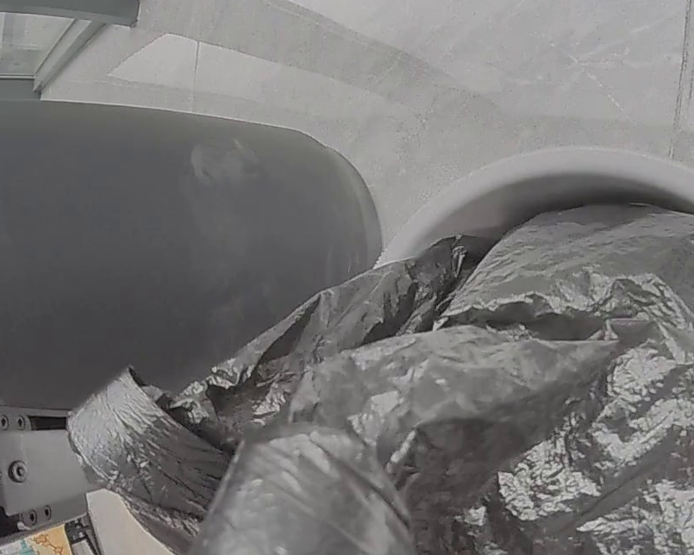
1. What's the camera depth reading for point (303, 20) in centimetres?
61.4 cm.
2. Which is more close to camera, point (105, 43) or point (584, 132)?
Point (584, 132).
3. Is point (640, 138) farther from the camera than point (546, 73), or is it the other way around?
Point (546, 73).
